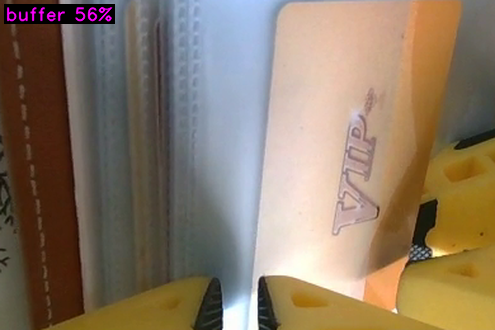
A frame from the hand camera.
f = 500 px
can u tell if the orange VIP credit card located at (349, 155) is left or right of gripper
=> I'd say right.
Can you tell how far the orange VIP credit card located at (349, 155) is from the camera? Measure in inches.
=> 4.0 inches, roughly.
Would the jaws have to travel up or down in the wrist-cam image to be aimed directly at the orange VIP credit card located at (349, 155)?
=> Shift up, then it points at the orange VIP credit card located at (349, 155).
